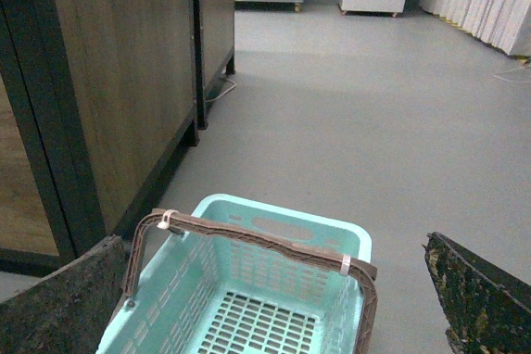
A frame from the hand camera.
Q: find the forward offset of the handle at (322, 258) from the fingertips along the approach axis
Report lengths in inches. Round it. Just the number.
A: 8
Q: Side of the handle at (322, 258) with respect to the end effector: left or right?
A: right
